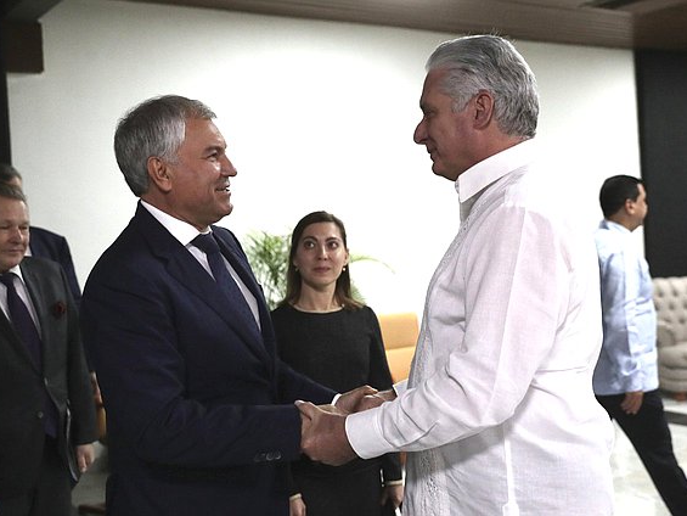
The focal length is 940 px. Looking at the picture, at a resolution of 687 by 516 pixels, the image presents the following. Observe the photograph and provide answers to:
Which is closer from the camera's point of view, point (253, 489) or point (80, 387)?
point (253, 489)

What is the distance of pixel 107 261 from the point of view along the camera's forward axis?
1961 mm

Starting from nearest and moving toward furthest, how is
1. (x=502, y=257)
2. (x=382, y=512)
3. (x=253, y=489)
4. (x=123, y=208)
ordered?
(x=502, y=257) → (x=253, y=489) → (x=382, y=512) → (x=123, y=208)

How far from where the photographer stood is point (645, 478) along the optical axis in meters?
5.74

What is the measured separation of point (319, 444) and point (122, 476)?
0.43 meters

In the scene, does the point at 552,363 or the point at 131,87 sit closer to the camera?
the point at 552,363

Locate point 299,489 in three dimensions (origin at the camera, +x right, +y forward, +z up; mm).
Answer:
(-145, 3106, -766)

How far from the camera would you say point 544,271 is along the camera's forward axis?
1.73 metres

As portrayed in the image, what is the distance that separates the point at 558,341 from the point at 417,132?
0.54 meters

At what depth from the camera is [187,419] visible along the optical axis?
1.84 meters

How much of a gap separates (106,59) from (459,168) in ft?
17.8

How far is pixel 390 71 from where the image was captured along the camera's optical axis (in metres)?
8.22

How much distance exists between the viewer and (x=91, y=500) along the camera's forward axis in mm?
5659

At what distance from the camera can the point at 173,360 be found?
1872mm

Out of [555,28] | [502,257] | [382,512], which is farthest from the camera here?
[555,28]

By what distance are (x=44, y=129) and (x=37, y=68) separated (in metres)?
0.44

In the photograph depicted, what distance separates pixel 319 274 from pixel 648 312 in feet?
6.22

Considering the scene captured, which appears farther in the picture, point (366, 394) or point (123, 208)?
point (123, 208)

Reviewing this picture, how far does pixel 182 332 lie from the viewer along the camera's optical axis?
1922mm

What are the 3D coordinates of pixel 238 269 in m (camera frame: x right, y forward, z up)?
(-0.25, 2.21, -0.03)

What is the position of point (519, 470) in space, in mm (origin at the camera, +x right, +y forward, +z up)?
(341, 1821, -410)

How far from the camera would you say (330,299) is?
11.5 ft

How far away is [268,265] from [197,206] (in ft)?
16.1
